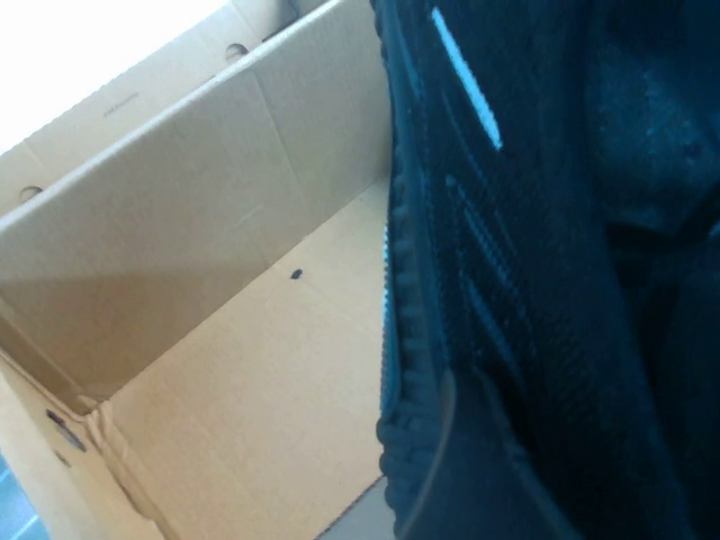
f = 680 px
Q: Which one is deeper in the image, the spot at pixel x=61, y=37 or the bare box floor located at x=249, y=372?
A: spot at pixel x=61, y=37
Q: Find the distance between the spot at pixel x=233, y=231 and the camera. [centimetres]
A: 37.6
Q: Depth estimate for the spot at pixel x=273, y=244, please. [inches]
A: 15.7
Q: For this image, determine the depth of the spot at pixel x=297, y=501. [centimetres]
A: 31.8
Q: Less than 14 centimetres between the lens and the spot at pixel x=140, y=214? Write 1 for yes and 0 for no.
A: 0
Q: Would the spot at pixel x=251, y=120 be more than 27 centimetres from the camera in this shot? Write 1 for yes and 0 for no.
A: 1
